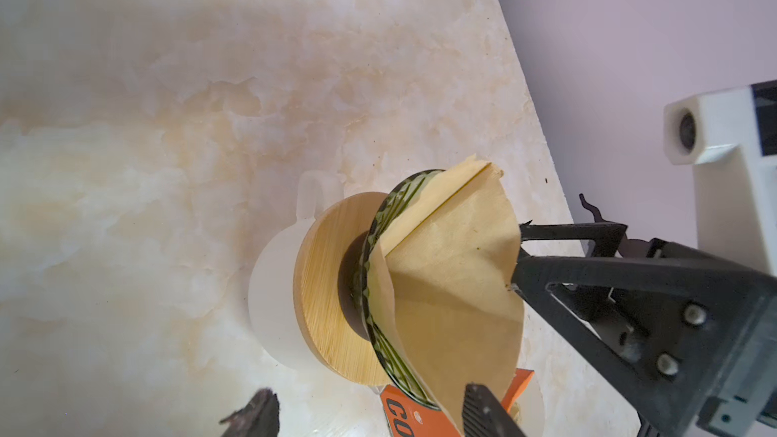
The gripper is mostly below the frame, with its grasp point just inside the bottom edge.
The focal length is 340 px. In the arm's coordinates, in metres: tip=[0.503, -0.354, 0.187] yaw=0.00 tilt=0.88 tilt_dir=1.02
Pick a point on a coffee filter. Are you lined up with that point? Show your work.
Coffee filter: pixel (455, 296)
Spot straight below the gripper: (235, 351)
Error right in the image ~ 0.069 m
Error up in the image ~ 0.031 m
Image right, in the arm's axes = (cos(yaw), sin(yaw)) = (cos(0.00), sin(0.00)) = (1.000, 0.000)
Image up, in the arm's axes = (-sin(yaw), cos(yaw)) = (0.000, 1.000)
Move = error right * image right + error up * image up = 0.069 * (1.000, 0.000) + 0.031 * (0.000, 1.000) = (0.069, 0.031) m
New position = tip + move = (0.503, -0.354) + (0.069, 0.031) = (0.572, -0.323) m
Length of the move = sqrt(0.069**2 + 0.031**2) = 0.076 m
Lined up (within 0.02 m)? 0.076 >= 0.02, so no
